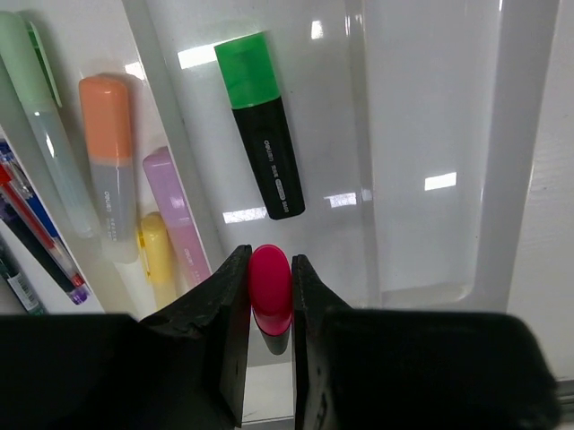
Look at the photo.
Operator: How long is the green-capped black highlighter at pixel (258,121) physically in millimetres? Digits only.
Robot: 103
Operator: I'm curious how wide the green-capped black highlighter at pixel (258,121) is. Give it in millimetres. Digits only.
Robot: 26
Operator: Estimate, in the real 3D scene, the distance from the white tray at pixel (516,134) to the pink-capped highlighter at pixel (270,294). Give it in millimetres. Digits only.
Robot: 191
